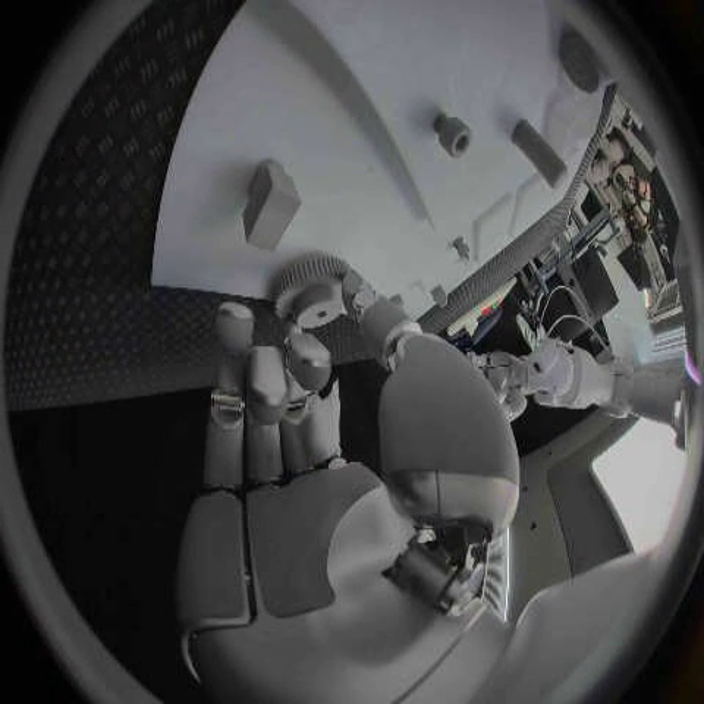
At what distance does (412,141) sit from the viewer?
0.221 feet

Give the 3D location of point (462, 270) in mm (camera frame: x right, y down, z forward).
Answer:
(178, -99, 264)

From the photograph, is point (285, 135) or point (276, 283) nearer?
point (285, 135)

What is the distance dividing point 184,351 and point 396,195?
0.599 ft

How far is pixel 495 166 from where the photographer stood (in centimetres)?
9.6

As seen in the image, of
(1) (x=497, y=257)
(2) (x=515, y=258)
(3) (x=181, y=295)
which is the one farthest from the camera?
(2) (x=515, y=258)

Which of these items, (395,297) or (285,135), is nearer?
(285,135)

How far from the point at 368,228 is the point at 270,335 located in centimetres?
11.6

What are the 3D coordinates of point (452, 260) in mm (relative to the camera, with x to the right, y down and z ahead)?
(132, -91, 218)

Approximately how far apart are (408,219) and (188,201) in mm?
134

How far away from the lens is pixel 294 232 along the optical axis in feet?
0.322

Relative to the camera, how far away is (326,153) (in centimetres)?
7.0

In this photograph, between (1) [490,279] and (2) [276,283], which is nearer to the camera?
(2) [276,283]

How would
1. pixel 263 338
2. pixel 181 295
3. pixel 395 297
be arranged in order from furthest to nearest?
pixel 395 297
pixel 263 338
pixel 181 295

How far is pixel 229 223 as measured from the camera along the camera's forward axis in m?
0.076

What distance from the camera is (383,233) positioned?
130 mm

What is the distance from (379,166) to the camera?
8.4cm

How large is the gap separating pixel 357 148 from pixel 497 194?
0.514 ft

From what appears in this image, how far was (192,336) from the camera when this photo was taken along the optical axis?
4.86 inches

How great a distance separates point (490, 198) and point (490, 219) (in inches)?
0.92

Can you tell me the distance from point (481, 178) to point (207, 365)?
10.51 inches

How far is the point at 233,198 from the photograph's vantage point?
0.068 m

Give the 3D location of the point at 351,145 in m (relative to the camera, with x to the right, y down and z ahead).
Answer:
(0.002, -0.074, 0.071)
